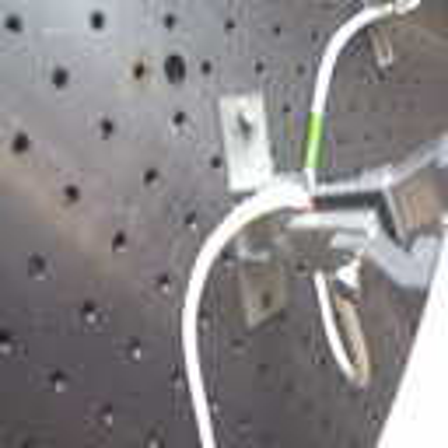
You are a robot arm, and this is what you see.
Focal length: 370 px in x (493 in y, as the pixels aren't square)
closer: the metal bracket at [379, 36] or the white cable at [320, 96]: white cable
